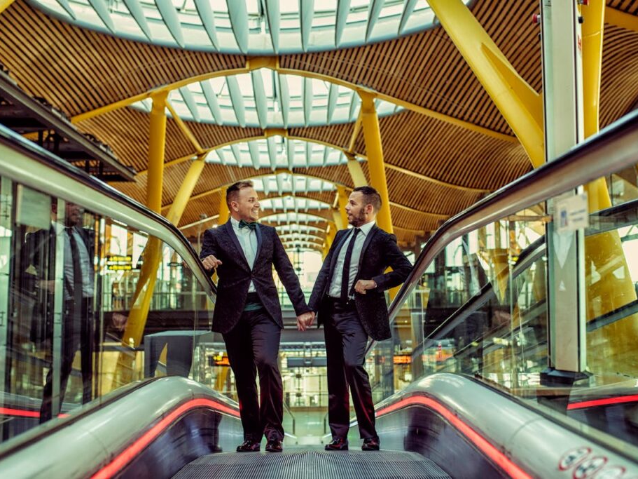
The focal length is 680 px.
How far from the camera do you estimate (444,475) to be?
311 cm

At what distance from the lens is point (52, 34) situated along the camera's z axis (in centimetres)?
1654

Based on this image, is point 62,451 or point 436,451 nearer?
point 62,451

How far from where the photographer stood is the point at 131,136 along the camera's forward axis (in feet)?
81.8

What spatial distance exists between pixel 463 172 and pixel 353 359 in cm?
2416

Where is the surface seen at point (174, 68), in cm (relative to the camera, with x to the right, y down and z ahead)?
(-411, -486, 1934)

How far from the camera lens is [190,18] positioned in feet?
59.8

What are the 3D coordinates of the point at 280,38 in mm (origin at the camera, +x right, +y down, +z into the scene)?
(-1066, -5536, 18828)

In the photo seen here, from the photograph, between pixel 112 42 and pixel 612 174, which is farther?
pixel 112 42

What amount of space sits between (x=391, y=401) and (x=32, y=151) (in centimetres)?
413

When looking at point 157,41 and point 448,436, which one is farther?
point 157,41

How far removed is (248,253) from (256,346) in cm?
58

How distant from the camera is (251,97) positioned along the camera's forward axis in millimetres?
24757

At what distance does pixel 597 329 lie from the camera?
9.98 feet

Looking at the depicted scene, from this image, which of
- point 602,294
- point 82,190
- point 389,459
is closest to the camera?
point 82,190

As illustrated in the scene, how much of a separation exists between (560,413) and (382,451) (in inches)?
70.2

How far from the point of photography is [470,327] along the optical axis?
12.0ft

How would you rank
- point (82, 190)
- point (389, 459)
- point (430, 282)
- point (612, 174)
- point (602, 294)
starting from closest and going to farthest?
1. point (612, 174)
2. point (82, 190)
3. point (602, 294)
4. point (389, 459)
5. point (430, 282)

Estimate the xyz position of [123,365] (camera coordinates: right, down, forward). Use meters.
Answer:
(-0.92, 0.59, 3.18)

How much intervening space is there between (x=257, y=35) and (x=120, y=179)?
226 inches

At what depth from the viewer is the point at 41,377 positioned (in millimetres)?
2319

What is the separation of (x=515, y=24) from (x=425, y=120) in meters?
8.82

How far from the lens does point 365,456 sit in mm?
3671
